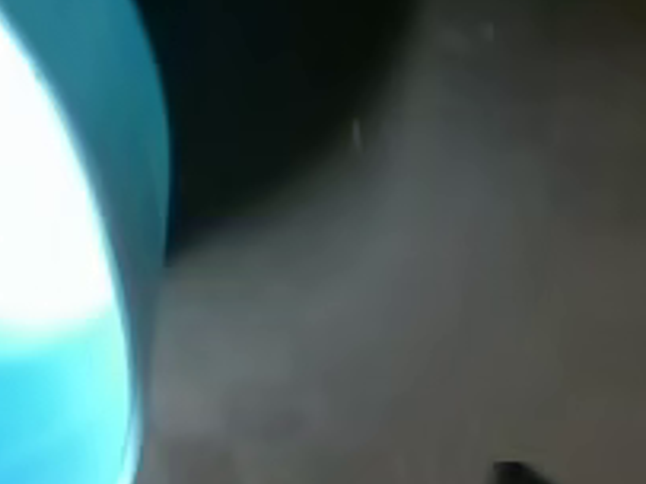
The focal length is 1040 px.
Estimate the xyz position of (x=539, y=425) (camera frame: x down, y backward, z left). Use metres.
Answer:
(0.025, -0.153, -0.030)

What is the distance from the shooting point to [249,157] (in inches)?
5.37

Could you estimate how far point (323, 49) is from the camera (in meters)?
0.126

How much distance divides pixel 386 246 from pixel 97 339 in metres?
0.045

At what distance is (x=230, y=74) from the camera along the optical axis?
0.426 ft

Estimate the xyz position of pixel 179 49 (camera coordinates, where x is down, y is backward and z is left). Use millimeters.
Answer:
(-25, -129, 18)

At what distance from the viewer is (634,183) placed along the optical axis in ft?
0.426

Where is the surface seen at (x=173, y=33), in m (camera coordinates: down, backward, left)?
(-0.026, -0.128, 0.019)

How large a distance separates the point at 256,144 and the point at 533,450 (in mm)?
61

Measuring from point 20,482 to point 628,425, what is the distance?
0.085m

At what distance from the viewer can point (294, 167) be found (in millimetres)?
136

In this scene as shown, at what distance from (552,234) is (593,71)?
0.023m

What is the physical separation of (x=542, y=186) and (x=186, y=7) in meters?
0.049

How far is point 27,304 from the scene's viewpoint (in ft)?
0.513

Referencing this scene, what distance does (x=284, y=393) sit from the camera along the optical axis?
0.158 m

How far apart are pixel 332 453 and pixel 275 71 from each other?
0.064m

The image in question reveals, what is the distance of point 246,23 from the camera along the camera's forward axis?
0.126 meters

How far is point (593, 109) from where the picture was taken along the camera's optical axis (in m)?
0.126
